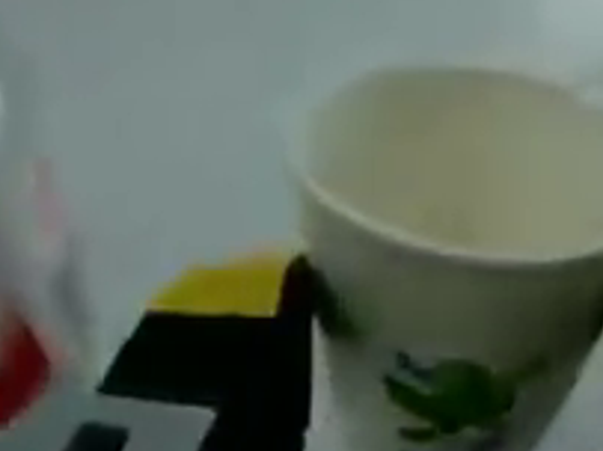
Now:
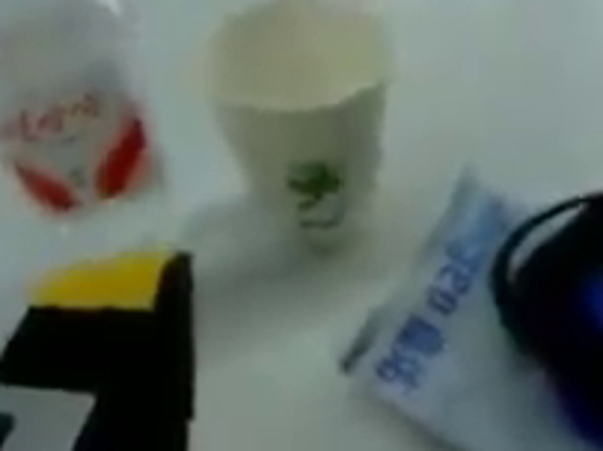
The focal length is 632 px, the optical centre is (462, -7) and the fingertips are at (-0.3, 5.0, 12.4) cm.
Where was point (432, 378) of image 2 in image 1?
out of view
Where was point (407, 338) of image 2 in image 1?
out of view
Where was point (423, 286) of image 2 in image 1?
out of view
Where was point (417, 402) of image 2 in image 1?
out of view
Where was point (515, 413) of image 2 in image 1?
out of view
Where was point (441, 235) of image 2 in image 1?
out of view
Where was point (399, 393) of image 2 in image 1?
out of view
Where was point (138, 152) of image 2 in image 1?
[40, 370]
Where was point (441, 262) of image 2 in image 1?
out of view
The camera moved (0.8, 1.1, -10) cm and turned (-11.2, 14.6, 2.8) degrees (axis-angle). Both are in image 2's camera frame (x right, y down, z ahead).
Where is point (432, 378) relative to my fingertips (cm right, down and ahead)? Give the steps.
In image 1: out of view, so can't triangulate
Estimated depth ≈ 17.2 cm
Right of the camera ≈ -0.9 cm
Down from the camera ≈ 12.1 cm
Offset = (right, down, depth) − fingertips = (-0.9, 12.1, 17.2) − (-0.3, 5.0, 12.4) = (-0.6, 7.1, 4.8) cm
Is that point where the fingertips would close? no
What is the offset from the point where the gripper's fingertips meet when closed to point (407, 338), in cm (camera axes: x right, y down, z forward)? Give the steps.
In image 1: out of view, so can't triangulate
Estimated depth ≈ 18.0 cm
Right of the camera ≈ -1.8 cm
Down from the camera ≈ 11.1 cm
Offset = (right, down, depth) − fingertips = (-1.8, 11.1, 18.0) − (-0.3, 5.0, 12.4) = (-1.5, 6.1, 5.6) cm
Is that point where the fingertips would close? no
